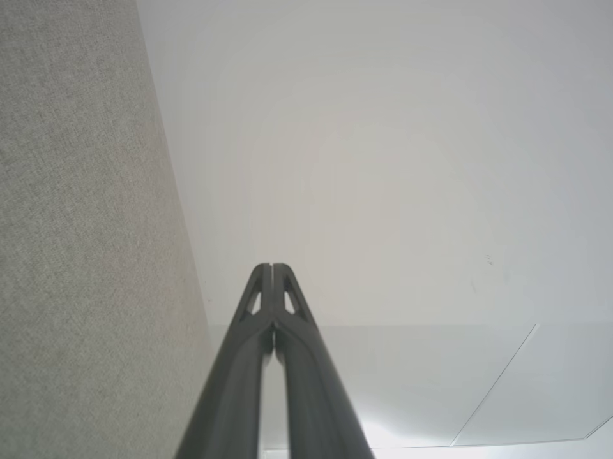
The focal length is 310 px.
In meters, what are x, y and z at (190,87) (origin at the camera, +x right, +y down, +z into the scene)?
(-0.190, -0.234, 0.491)

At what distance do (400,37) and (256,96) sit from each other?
22.8 cm

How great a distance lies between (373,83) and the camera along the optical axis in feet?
1.567

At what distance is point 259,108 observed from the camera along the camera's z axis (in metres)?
0.509

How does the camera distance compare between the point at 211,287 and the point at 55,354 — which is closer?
the point at 55,354

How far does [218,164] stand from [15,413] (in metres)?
0.481

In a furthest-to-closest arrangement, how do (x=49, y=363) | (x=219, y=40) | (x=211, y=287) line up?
1. (x=211, y=287)
2. (x=219, y=40)
3. (x=49, y=363)

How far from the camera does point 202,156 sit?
0.560m

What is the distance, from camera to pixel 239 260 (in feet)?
2.281

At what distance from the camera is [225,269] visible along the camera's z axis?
28.07 inches

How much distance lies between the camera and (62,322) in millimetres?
164

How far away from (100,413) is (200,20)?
500mm

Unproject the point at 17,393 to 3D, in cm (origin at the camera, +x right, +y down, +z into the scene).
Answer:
(-14.1, 8.1, 13.7)

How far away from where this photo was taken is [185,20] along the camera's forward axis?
438mm

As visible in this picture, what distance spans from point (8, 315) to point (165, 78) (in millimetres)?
463

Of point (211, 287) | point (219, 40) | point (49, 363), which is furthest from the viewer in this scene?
point (211, 287)

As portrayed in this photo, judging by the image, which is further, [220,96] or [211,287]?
[211,287]

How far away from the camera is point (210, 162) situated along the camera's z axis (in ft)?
1.860

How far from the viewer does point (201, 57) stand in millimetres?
468

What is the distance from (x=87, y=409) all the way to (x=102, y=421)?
0.023 metres

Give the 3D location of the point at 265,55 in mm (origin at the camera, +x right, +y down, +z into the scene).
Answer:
(-62, -267, 467)

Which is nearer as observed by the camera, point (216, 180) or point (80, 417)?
point (80, 417)
